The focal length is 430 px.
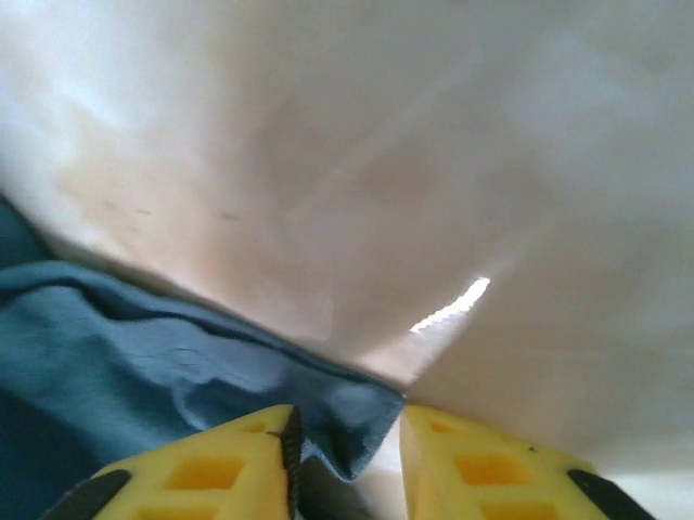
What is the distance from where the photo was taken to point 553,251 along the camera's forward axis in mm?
61

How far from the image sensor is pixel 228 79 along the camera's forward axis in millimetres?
67

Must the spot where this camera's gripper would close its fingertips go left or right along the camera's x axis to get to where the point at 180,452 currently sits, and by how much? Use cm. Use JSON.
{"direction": "left", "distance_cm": 2.8}

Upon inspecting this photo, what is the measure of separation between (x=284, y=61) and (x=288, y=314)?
5.0 cm

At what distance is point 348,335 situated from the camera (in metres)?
0.088

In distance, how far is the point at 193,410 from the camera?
113mm

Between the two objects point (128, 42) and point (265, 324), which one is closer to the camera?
point (128, 42)

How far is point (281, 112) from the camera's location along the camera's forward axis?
6.6cm

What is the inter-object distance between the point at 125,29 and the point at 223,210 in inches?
1.33

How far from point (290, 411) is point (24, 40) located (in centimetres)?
8.8

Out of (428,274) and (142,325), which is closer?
(428,274)

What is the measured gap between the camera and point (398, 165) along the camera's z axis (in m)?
0.062

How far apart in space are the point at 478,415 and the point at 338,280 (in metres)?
0.039

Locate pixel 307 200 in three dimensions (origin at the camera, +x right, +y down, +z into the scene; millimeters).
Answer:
(-7, -11, 74)

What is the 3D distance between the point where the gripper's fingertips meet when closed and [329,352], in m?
0.017

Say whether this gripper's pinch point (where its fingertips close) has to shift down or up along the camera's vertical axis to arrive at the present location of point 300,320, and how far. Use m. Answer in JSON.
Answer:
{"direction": "up", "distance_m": 0.023}

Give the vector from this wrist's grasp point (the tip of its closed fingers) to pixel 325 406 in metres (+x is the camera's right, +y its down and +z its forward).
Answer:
(-0.005, -0.003, 0.003)

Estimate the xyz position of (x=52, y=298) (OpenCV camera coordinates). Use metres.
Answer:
(-0.078, 0.009, 0.112)

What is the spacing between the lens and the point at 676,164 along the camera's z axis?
4.9 cm

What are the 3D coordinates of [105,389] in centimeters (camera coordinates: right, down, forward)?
(-6.8, 3.5, 11.9)

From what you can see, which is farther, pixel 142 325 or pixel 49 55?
pixel 142 325

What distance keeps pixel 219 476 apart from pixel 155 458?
0.036 ft

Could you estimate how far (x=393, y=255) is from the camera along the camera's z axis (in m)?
0.072

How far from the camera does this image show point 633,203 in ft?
0.174

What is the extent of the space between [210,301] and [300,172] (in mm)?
45
